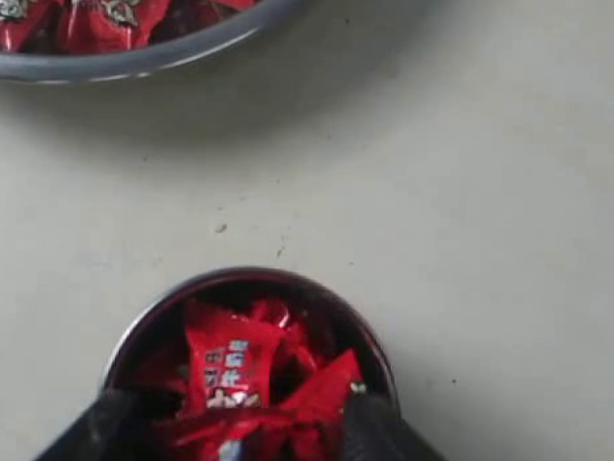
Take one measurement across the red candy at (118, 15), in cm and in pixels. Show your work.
True span: about 3.1 cm
Edges: (64, 12), (161, 18)
Apparent span = sqrt((161 - 64)^2 + (18 - 12)^2) = 97 px
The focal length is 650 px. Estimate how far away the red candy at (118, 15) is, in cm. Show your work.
Distance from the camera = focal length * true span / apparent span = 650 * 3.1 / 97 = 20.8 cm
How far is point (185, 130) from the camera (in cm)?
22.8
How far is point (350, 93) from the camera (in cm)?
23.1
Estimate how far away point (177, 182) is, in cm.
22.6
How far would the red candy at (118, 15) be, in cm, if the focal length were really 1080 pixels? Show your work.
Distance from the camera = focal length * true span / apparent span = 1080 * 3.1 / 97 = 34.5 cm
